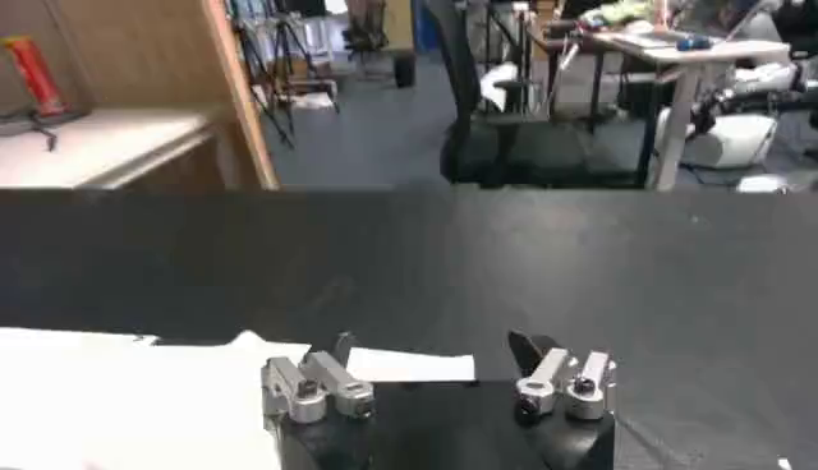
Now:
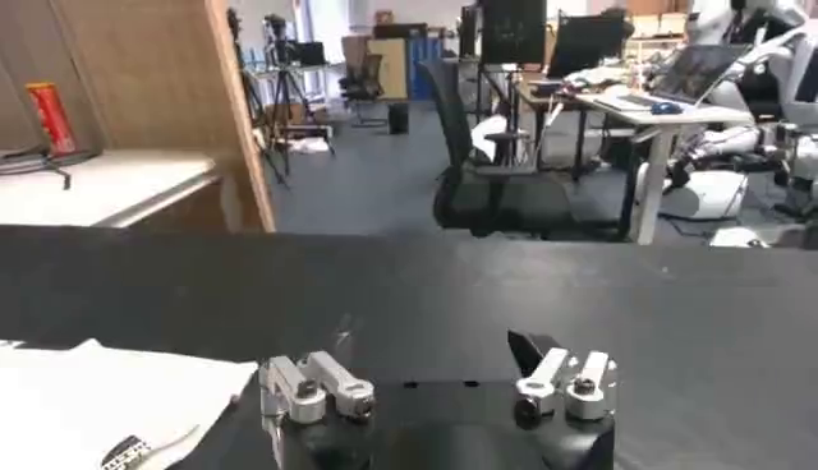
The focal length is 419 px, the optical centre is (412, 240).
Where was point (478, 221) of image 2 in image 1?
[487, 175]
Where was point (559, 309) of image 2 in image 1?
[572, 267]
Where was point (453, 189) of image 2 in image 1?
[460, 142]
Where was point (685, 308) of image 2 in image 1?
[717, 263]
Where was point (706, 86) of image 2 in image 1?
[739, 17]
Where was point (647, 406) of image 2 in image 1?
[673, 377]
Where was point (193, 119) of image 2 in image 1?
[184, 74]
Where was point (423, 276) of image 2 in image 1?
[422, 233]
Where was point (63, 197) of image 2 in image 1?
[48, 159]
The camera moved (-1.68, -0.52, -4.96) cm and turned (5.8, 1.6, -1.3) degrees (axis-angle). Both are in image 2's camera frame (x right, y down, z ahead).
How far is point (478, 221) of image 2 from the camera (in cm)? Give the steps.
Match in image 1: (487, 175)
Lens distortion: small
Corrected for the turn = (487, 175) rotated by (-5.8, -1.6, 1.3) degrees = (475, 220)
Shift in x = 475 - 478 = -3 px, too small to triangulate
Depth by eye: about 167.9 cm
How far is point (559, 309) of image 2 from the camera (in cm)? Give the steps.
Match in image 1: (572, 267)
Lens distortion: small
Corrected for the turn = (572, 267) rotated by (-5.8, -1.6, 1.3) degrees = (559, 313)
Shift in y = 313 - 309 = 4 px, too small to triangulate
Depth by eye: about 45.0 cm
